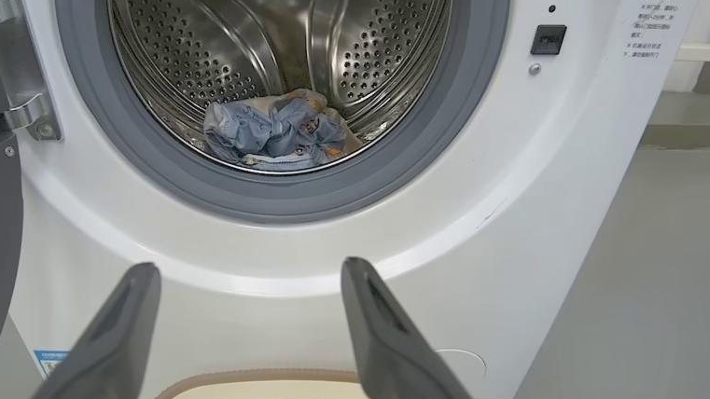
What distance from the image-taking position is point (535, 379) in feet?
2.055

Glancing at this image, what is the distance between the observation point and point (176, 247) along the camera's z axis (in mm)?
400

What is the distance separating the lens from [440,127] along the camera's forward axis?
377 millimetres

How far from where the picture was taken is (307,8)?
0.596 meters

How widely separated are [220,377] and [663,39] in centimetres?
45.7

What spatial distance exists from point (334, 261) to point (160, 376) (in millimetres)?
240

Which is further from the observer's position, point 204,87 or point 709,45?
point 709,45

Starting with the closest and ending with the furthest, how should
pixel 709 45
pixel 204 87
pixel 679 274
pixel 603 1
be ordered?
pixel 603 1, pixel 204 87, pixel 679 274, pixel 709 45

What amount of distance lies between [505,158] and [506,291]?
14.3 centimetres

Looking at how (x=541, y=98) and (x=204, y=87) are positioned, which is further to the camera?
(x=204, y=87)

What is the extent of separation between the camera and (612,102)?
368 mm

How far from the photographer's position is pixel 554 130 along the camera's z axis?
0.384 metres

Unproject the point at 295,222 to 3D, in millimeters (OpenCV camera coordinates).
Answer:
(-55, 21, 411)

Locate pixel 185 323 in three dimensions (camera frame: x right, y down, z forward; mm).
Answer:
(-169, 125, 435)

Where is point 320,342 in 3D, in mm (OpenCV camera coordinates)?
(-37, 150, 480)

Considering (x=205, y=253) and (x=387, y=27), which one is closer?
(x=205, y=253)

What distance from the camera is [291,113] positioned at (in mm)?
508

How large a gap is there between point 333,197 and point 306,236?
48mm

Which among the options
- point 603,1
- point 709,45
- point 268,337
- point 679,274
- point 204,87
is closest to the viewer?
point 603,1

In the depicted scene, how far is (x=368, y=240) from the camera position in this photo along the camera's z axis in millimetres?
432

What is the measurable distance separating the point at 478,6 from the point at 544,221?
195mm

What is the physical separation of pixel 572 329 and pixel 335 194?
1.580 ft

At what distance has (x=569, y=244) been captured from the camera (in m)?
0.445
